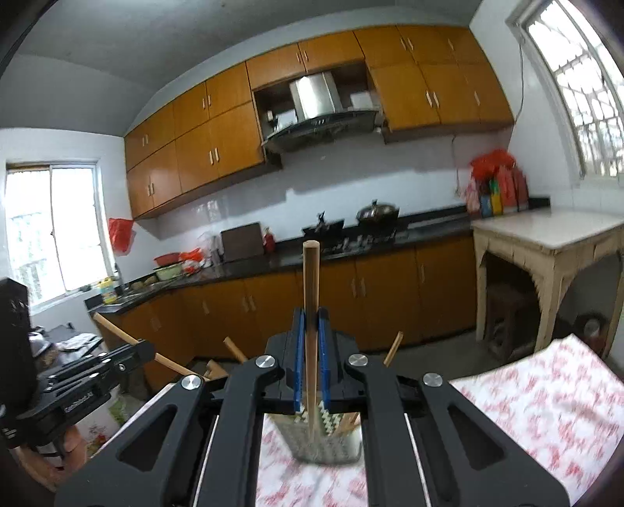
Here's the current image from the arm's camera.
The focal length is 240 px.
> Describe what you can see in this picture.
Your gripper is holding a wooden stick above a light-coloured holder on a pink floral tablecloth, in a kitchen with brown cabinets, a dark countertop and a stove.
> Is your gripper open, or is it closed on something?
Closed on a wooden stick
> The point at <308, 129> to the basket @ <324, 443>, how far in meters? Digits only.
1.62
> Distance between the point at <464, 350> and the point at <107, 281> please
Use meters. Digits only.
2.83
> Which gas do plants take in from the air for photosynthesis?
Carbon dioxide
> Would you say the point at <170, 186> or the basket @ <324, 443> is farther from the camera?
point at <170, 186>
> Which one's further back, the point at <323, 437> or the point at <193, 345>?
point at <193, 345>
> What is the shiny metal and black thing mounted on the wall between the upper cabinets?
It is a range hood for drawing away cooking fumes.
